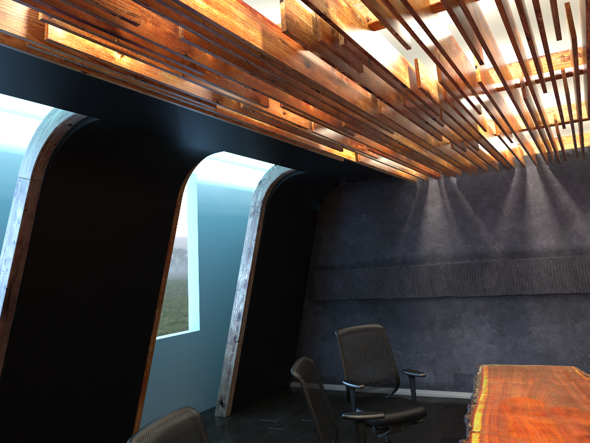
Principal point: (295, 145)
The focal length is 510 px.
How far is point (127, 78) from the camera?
112 inches

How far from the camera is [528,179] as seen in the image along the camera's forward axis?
6.75 metres

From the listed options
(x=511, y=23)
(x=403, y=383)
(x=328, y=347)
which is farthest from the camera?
(x=328, y=347)

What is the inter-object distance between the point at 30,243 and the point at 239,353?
3.58m

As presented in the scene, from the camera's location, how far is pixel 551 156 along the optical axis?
6040mm

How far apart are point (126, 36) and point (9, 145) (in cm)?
357

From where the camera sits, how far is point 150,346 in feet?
17.4

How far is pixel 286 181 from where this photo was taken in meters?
6.89

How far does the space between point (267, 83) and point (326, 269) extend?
218 inches

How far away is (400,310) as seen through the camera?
730 centimetres

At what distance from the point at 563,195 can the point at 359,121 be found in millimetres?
3942

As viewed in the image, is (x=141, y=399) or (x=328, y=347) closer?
(x=141, y=399)

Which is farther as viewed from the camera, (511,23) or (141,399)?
(141,399)

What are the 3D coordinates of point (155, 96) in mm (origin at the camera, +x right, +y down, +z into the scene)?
(-862, -302, 3119)

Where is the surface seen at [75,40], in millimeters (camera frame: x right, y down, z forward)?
(-1047, -499, 2407)

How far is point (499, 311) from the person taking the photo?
21.8 feet

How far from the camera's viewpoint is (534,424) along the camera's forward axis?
3.06 meters

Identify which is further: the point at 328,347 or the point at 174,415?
the point at 328,347

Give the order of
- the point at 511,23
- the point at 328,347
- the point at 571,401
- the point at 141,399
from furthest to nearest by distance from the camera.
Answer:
the point at 328,347 → the point at 141,399 → the point at 571,401 → the point at 511,23

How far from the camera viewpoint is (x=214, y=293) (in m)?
7.48

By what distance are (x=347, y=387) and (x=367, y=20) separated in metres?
3.45

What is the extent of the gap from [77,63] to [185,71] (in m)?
0.54

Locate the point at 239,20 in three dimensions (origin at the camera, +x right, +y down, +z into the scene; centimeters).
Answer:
(-26, -59, 240)
